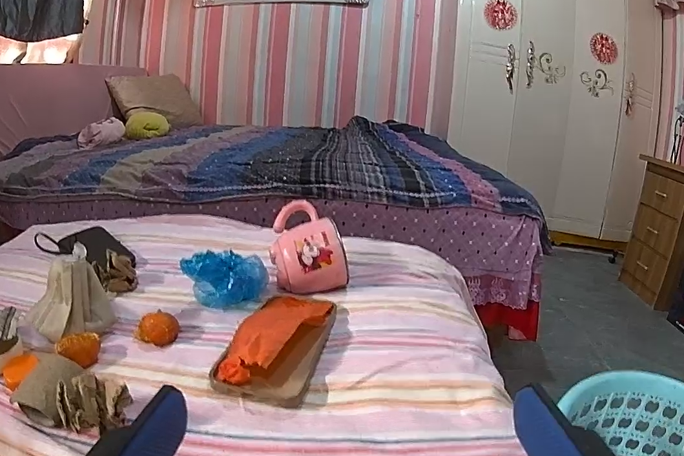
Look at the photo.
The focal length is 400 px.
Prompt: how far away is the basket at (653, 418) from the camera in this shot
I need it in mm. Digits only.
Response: 294

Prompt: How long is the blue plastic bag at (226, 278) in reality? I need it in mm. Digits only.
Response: 77

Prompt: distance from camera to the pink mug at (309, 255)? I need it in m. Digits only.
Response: 0.410

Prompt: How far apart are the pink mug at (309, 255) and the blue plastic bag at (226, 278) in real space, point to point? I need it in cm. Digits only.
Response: 8.8

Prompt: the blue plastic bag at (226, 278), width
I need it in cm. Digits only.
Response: 5.5

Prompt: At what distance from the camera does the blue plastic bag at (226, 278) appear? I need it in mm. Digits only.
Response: 382

